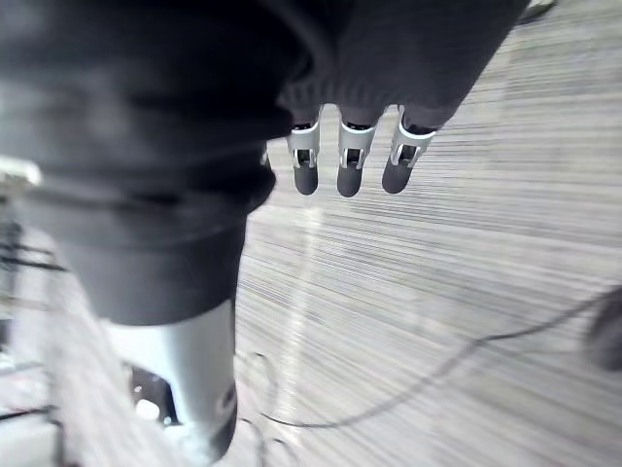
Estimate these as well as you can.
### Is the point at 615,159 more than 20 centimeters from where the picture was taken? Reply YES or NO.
YES

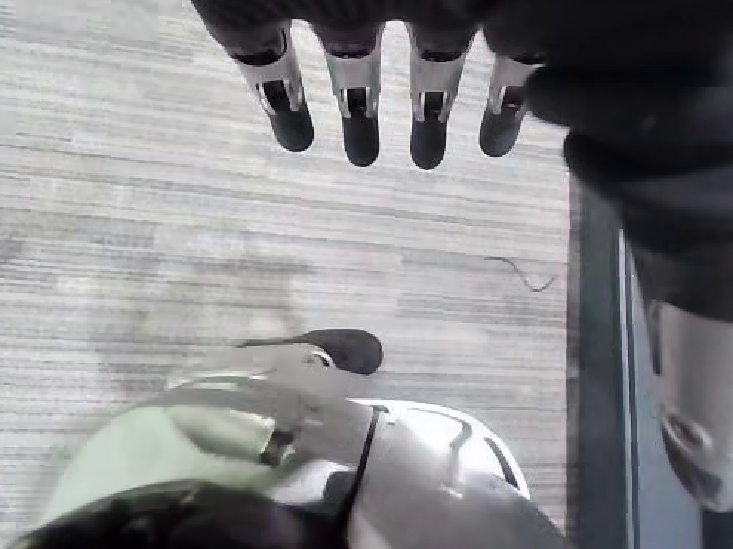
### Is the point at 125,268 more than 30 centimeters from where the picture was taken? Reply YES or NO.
YES

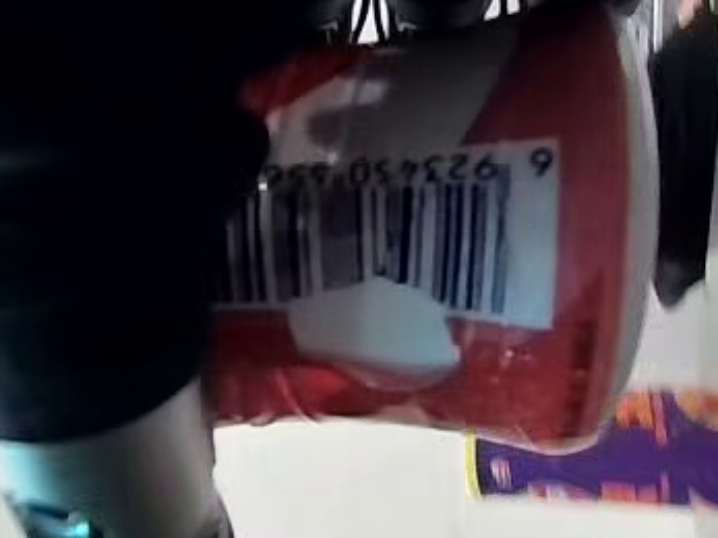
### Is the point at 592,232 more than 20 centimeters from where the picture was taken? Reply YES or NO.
NO

